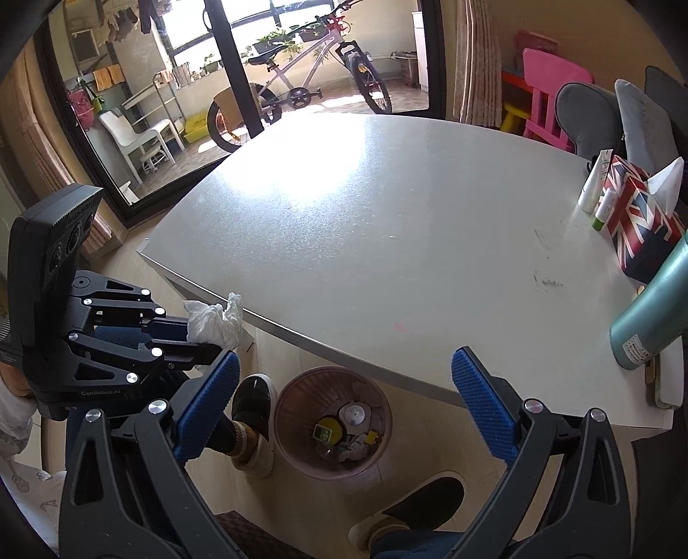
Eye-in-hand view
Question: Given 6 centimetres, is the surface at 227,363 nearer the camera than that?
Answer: No.

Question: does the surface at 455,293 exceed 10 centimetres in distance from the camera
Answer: Yes.

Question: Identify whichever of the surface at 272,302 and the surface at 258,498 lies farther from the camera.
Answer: surface at 258,498

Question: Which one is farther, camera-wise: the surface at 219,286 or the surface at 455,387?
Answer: surface at 219,286

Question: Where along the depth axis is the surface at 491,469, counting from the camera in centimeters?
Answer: 43.0

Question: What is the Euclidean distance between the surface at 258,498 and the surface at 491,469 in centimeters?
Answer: 57.9

